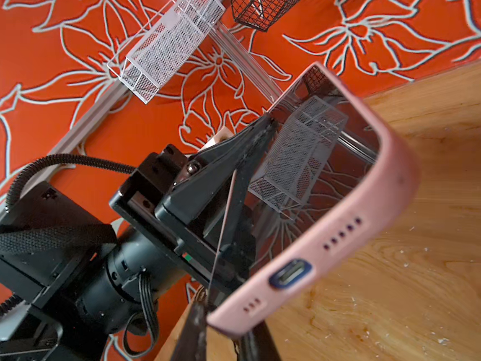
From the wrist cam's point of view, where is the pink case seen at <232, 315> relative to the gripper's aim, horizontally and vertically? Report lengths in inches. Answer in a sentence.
Pointing the fingers straight at the pink case seen at <232, 315> calls for a shift of 0.1 inches to the right and 0.5 inches up.

